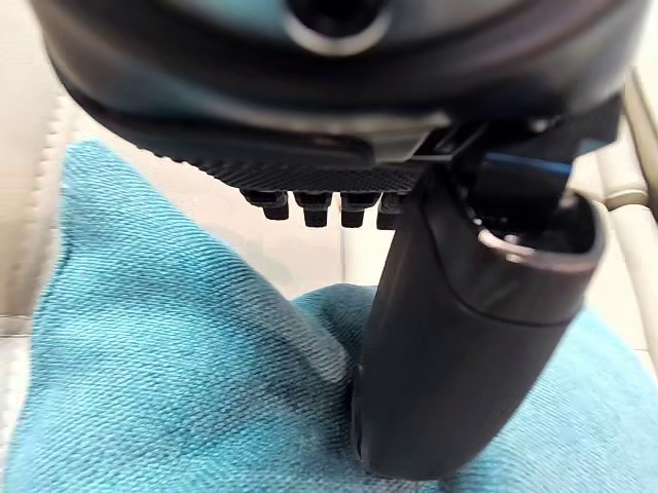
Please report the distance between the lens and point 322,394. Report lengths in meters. 0.079 meters.
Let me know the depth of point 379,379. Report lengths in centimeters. 6.6 centimeters.
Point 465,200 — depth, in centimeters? 4.9 centimeters.
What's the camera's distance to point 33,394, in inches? 3.0 inches.
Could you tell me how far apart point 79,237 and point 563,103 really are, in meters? 0.112 meters.
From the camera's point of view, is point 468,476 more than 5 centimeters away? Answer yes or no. Yes.
